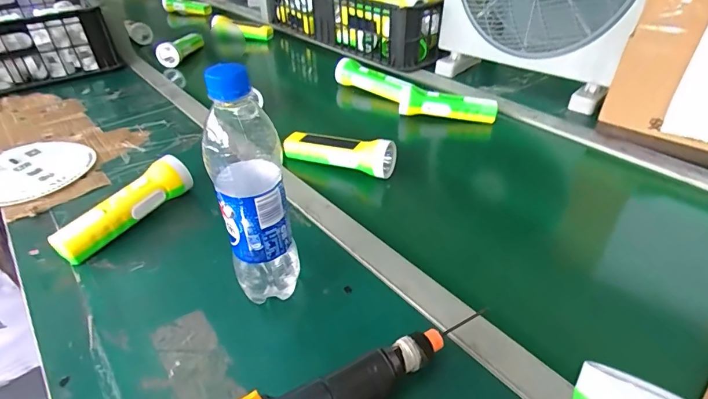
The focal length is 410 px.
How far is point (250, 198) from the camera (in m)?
0.347
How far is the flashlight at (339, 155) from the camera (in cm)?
62.1
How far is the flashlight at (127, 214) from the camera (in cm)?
51.1
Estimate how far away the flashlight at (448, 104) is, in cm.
74.5
